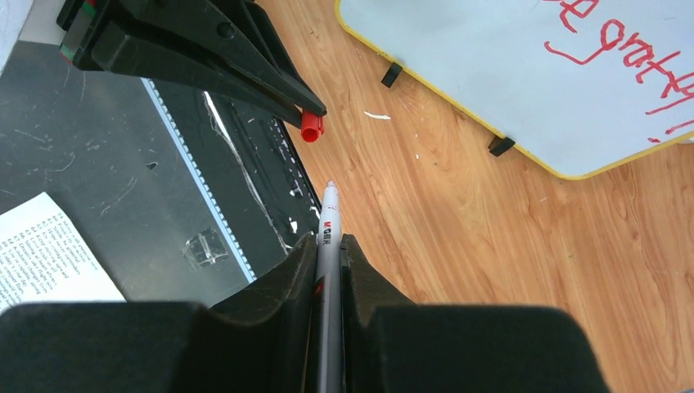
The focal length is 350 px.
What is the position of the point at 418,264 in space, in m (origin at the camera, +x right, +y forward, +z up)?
(0.101, 0.476, -0.094)

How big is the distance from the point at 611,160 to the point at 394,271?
0.922 ft

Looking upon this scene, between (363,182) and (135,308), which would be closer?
(135,308)

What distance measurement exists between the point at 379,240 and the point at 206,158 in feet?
0.810

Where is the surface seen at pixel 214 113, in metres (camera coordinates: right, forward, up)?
(-0.161, 0.435, 0.101)

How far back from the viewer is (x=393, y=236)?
1.537 feet

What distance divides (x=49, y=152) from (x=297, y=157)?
1.042 feet

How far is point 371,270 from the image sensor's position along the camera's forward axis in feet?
0.327

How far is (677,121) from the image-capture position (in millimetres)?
313

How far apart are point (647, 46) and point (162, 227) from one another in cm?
54.1

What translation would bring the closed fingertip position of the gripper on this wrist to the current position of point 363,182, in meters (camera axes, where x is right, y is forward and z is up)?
(0.032, 0.305, 0.034)

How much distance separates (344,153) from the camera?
0.447m

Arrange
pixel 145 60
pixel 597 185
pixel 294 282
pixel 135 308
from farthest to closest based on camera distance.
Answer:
pixel 597 185, pixel 145 60, pixel 294 282, pixel 135 308

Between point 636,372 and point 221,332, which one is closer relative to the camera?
point 221,332

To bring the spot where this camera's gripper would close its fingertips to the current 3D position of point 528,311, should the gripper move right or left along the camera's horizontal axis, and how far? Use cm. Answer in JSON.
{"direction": "right", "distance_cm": 2.4}

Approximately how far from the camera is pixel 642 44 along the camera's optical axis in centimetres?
27.8

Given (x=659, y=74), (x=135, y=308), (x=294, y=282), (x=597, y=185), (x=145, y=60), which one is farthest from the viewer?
(x=597, y=185)

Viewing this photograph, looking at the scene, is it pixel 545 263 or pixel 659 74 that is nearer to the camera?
pixel 659 74

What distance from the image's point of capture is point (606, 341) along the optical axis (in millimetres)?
499

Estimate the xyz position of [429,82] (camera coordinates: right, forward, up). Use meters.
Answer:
(0.097, 0.398, 0.127)

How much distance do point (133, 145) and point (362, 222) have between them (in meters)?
0.309

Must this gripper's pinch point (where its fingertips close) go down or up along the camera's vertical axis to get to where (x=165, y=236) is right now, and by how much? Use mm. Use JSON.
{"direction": "down", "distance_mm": 36}

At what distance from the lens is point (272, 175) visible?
45.3 cm

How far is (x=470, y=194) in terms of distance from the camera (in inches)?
17.98

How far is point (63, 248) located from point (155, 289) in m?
0.133

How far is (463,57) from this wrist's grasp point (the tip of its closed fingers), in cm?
29.1

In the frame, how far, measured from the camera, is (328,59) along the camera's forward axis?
16.70 inches
